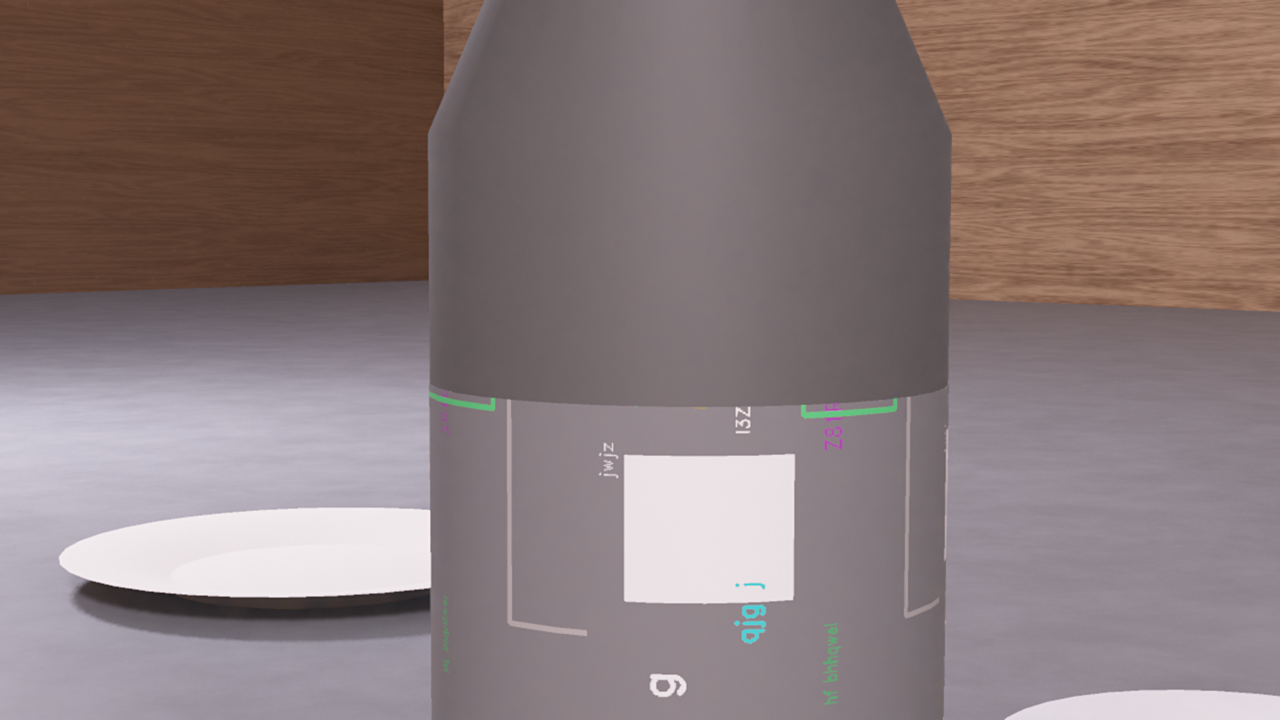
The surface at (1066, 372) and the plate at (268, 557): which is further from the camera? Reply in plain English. The farther one is the surface at (1066, 372).
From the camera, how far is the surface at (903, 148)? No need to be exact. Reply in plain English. It's roughly 10in from the lens.
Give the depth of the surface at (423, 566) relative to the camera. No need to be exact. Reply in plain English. About 35in from the camera.
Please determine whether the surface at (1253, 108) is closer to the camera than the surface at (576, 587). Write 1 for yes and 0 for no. 0
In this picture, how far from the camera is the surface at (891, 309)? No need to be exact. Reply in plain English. Its depth is about 10in.
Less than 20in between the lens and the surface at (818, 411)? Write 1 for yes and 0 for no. 1
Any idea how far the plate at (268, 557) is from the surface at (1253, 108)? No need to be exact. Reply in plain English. That's roughly 111in.
